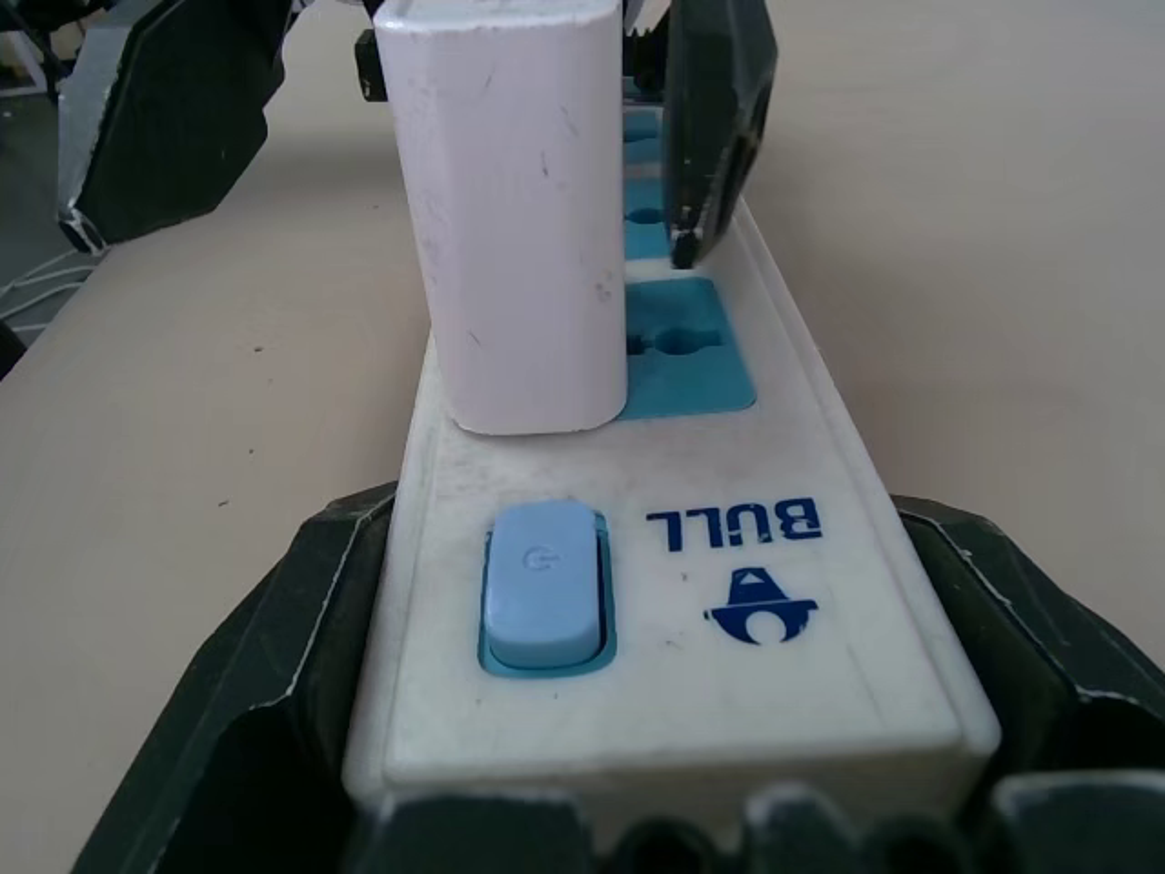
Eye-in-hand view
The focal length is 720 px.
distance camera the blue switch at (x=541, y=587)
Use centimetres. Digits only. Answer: 7.0
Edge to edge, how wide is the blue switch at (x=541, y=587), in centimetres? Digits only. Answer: 1.1
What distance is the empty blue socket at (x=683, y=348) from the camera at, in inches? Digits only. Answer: 4.2
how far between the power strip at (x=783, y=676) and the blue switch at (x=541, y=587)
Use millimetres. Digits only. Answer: 24
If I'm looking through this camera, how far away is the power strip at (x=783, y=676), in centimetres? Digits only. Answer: 6.5
